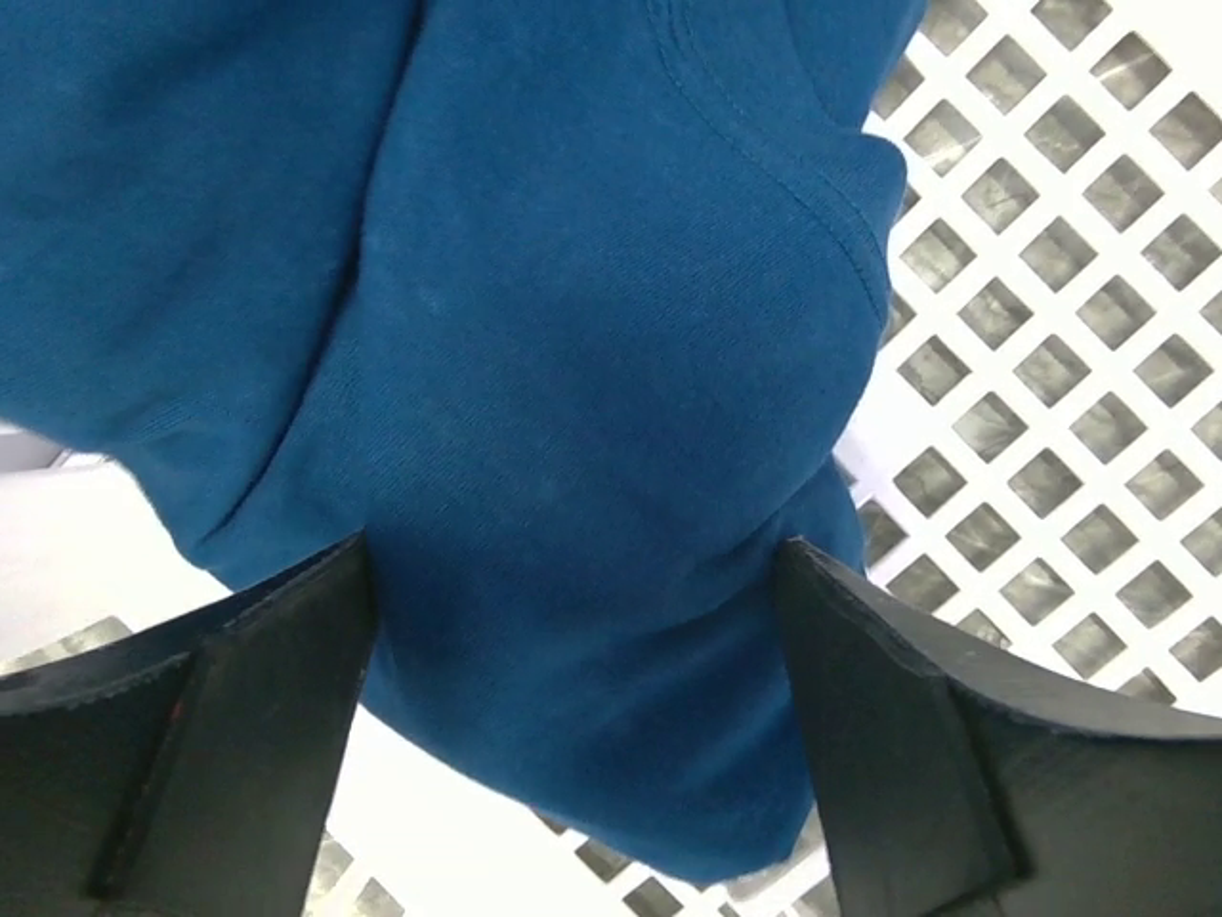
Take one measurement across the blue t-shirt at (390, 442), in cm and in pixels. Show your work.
Real size: about 13.5 cm
Edge pixels: (56, 442), (835, 442)
Size in the image = 835 - 56 = 779 px
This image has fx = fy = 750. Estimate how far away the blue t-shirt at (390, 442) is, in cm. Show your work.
Distance from the camera = focal length * real size / size in the image = 750 * 13.5 / 779 = 13.0 cm
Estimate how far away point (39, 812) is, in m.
0.062
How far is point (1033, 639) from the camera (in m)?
0.192
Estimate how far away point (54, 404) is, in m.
0.116
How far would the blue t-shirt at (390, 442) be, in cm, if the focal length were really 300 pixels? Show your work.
Distance from the camera = focal length * real size / size in the image = 300 * 13.5 / 779 = 5.2 cm
